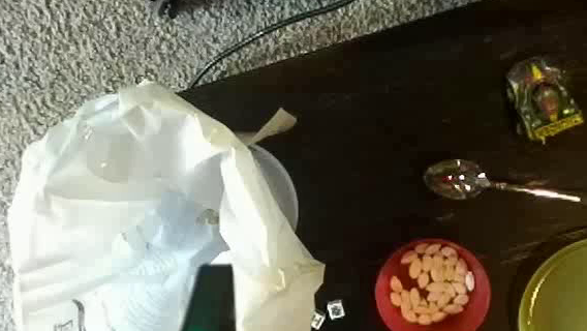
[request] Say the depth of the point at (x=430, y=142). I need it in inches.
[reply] 32.5
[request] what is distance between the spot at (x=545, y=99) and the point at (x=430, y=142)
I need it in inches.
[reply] 4.9
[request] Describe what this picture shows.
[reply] A dark tabletop seen from above holds a spoon, a red bowl of pale oval pieces, part of a green dish and a small colorful item, with a white bag-lined container at the left and gray carpet beyond.
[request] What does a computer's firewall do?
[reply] Blocks unwanted network traffic
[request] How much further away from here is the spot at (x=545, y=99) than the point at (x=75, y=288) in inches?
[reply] 7.4
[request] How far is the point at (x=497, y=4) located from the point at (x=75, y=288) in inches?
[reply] 20.1
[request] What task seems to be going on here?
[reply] Putting things into a lined bin
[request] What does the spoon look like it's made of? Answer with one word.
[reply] Metal
